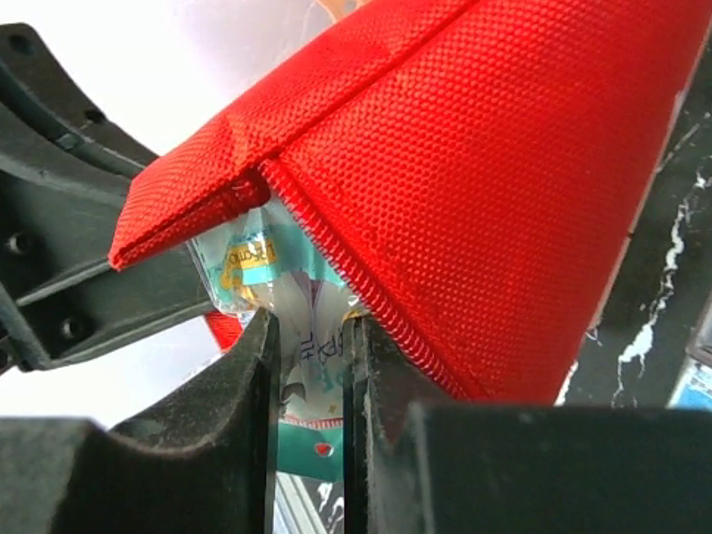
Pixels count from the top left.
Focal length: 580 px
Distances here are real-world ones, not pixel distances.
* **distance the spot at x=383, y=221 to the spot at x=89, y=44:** 53.8 cm
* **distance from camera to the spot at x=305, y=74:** 11.0 cm
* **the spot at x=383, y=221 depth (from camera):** 10.5 cm
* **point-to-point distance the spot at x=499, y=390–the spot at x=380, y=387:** 4.1 cm
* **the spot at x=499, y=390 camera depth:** 12.0 cm
